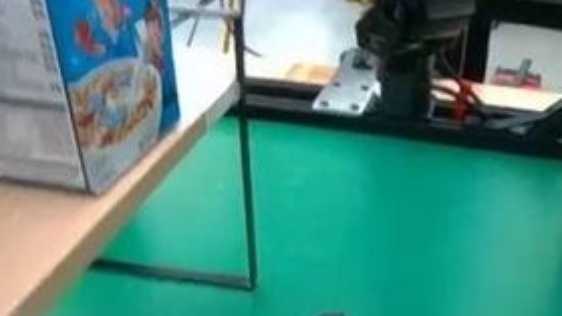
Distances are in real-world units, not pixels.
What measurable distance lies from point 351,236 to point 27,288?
12.01 inches

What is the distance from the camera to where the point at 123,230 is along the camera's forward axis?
1.648 feet

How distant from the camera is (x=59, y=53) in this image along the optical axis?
0.762 feet

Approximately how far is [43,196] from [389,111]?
42.8 centimetres

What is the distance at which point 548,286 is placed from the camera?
0.424m

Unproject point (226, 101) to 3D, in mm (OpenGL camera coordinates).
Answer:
(-26, 28, -352)

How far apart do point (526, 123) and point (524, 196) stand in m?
0.090

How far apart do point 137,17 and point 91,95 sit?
0.134ft

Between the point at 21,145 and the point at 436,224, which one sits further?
the point at 436,224

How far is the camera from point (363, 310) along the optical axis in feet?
1.352

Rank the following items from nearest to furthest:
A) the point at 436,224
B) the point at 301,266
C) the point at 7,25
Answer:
the point at 7,25 → the point at 301,266 → the point at 436,224

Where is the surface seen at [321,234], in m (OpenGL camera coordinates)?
(0.031, -0.058, -0.492)

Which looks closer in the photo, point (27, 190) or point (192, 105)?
point (27, 190)

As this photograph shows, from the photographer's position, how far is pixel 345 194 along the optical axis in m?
0.542

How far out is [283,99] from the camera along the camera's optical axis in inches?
26.76

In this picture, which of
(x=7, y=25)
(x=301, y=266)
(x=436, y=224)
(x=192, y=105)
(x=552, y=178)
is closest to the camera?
(x=7, y=25)

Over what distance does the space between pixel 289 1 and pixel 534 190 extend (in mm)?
3328

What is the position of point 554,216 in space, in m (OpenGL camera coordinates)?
(0.223, -0.046, -0.502)

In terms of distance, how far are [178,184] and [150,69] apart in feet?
0.941

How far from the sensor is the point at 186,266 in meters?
0.462

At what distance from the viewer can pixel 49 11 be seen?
0.226m

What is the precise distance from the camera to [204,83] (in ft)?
1.158
